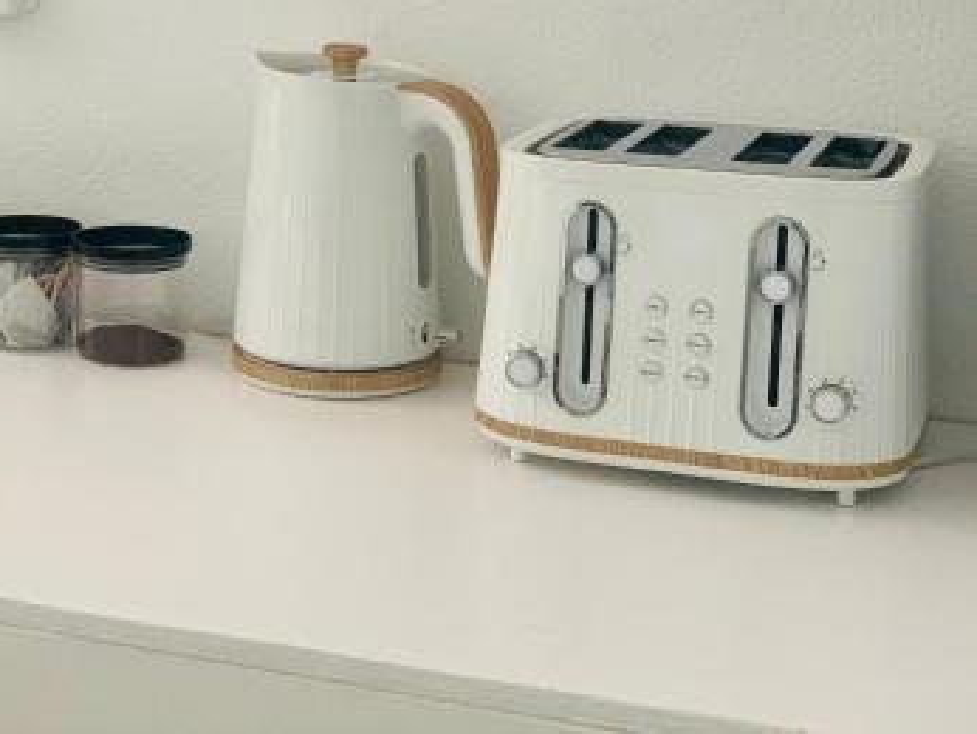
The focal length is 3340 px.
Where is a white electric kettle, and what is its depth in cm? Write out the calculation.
Location: (351, 221)
Edges: (326, 393), (368, 52)
Size in the image = √((368 − 326)² + (393 − 52)²) = 344 px
Real size ≈ 25.0 cm
Distance from the camera = focal length × real size ÷ size in the image = 3340 × 25.0 ÷ 344 = 242.7 cm
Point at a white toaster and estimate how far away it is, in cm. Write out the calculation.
Location: (710, 300)
Edges: (495, 283), (924, 317)
Size in the image = √((924 − 495)² + (317 − 283)²) = 430 px
Real size ≈ 28.8 cm
Distance from the camera = focal length × real size ÷ size in the image = 3340 × 28.8 ÷ 430 = 223.7 cm
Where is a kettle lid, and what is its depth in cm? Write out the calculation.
Location: (340, 66)
Edges: (258, 57), (424, 74)
Size in the image = √((424 − 258)² + (74 − 57)²) = 167 px
Real size ≈ 12.2 cm
Distance from the camera = focal length × real size ÷ size in the image = 3340 × 12.2 ÷ 167 = 244.0 cm
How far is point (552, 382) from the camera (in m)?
2.267
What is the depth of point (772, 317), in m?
2.221
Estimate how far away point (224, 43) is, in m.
2.586
